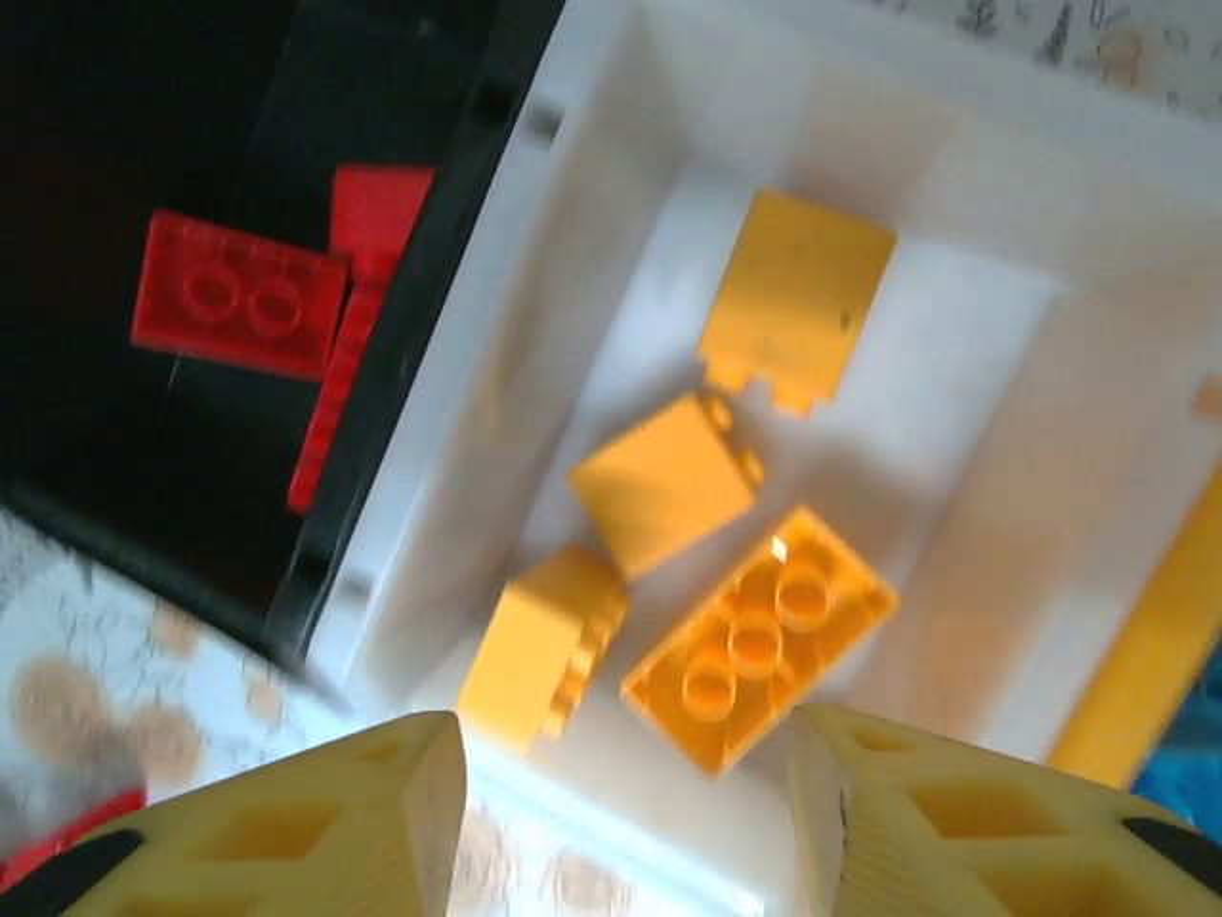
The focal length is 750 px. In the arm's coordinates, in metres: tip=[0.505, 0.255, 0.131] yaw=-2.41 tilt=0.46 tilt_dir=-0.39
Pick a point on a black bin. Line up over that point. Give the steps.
Black bin: at (153, 115)
Going straight down, the gripper lands at: (698, 594)
Error right in the image ≈ -0.133 m
Error up in the image ≈ 0.121 m
Image right, in the arm's axes = (cos(yaw), sin(yaw)) = (cos(-2.41), sin(-2.41)) = (-0.744, -0.668)
Image up, in the arm's axes = (-sin(yaw), cos(yaw)) = (0.668, -0.744)
Move = error right * image right + error up * image up = -0.133 * (-0.744, -0.668) + 0.121 * (0.668, -0.744) = (0.180, -0.001) m
New position = tip + move = (0.505, 0.255) + (0.180, -0.001) = (0.685, 0.254) m
Distance to move = sqrt(0.180^2 + (-0.001)^2) = 0.180 m
Already lined up (within 0.02 m)? 0.180 >= 0.02, so no
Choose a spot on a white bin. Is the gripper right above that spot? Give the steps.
White bin: at (957, 383)
Going straight down, the gripper lands at: (698, 594)
Error right in the image ≈ 0.062 m
Error up in the image ≈ 0.050 m
Image right, in the arm's axes = (cos(yaw), sin(yaw)) = (cos(-2.41), sin(-2.41)) = (-0.744, -0.668)
Image up, in the arm's axes = (-sin(yaw), cos(yaw)) = (0.668, -0.744)
Move = error right * image right + error up * image up = 0.062 * (-0.744, -0.668) + 0.050 * (0.668, -0.744) = (-0.013, -0.079) m
New position = tip + move = (0.505, 0.255) + (-0.013, -0.079) = (0.492, 0.176) m
Distance to move = sqrt((-0.013)^2 + (-0.079)^2) = 0.080 m
Lined up (within 0.02 m)? 0.080 >= 0.02, so no
